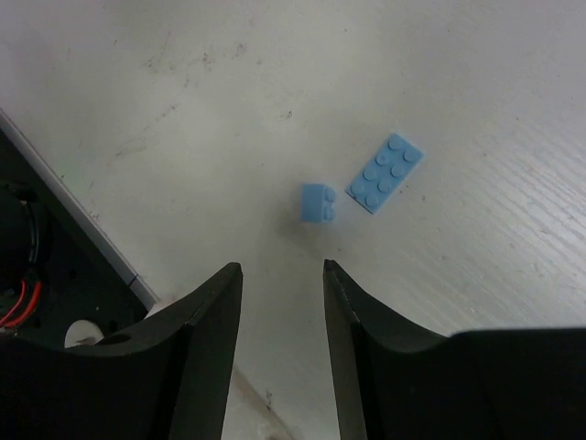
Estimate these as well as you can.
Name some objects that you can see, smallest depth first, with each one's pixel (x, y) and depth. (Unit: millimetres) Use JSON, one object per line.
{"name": "blue lego brick", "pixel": [318, 200], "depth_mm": 148}
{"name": "blue lego brick", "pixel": [396, 158], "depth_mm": 150}

